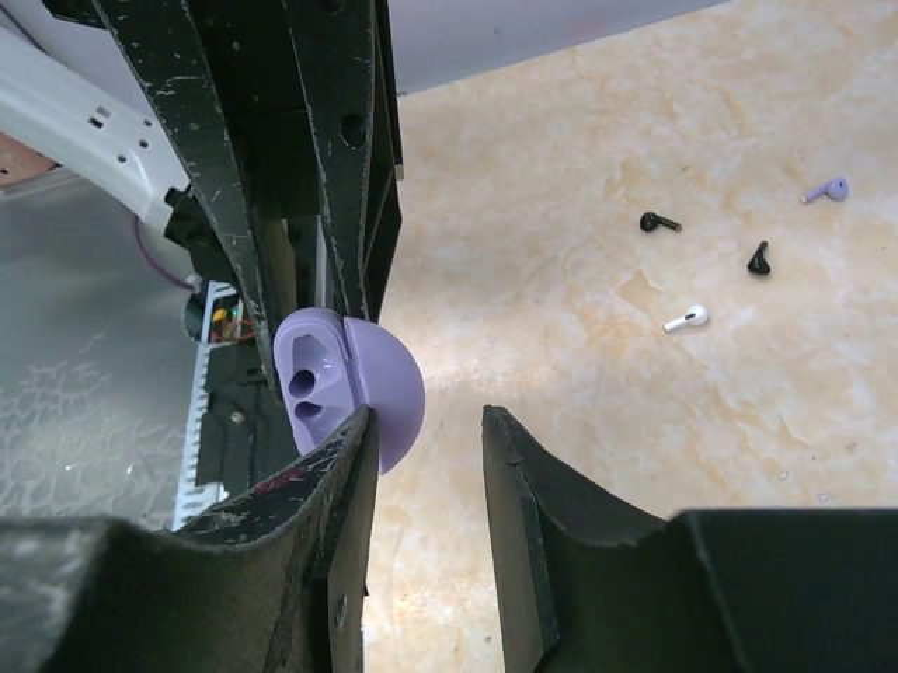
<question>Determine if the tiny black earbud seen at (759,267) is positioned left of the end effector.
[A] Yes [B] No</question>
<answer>[B] No</answer>
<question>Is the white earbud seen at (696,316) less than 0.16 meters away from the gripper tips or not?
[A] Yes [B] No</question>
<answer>[B] No</answer>
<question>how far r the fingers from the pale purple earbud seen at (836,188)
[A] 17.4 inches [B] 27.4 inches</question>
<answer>[A] 17.4 inches</answer>
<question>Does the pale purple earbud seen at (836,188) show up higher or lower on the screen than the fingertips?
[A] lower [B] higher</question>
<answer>[B] higher</answer>
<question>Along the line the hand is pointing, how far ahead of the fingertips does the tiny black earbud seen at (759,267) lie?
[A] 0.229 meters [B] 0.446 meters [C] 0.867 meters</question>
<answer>[A] 0.229 meters</answer>
